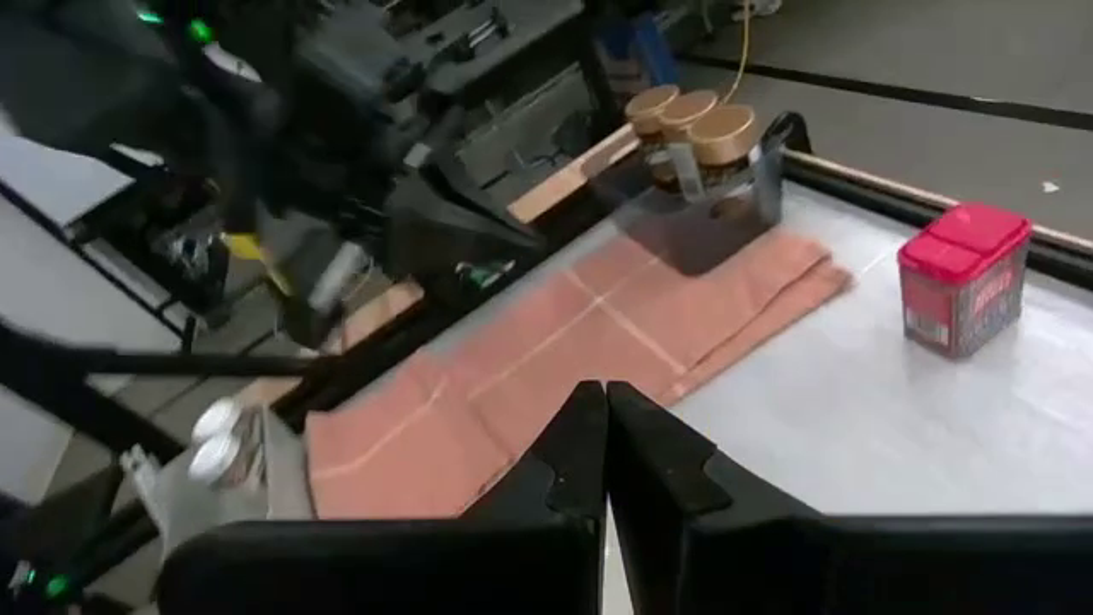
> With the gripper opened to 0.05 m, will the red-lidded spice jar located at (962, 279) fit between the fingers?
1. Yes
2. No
2
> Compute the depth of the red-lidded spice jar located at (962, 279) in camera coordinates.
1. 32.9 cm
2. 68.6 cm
1
